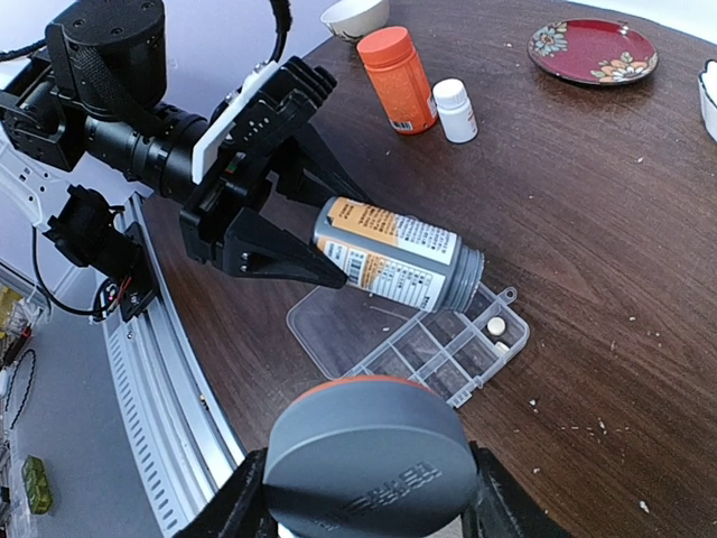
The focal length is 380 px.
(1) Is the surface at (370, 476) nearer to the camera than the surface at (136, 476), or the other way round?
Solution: The surface at (370, 476)
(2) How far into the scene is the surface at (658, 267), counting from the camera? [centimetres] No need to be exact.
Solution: 22 centimetres
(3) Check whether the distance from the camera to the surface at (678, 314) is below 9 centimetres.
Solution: No
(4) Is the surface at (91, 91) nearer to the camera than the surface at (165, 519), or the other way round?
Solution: The surface at (91, 91)
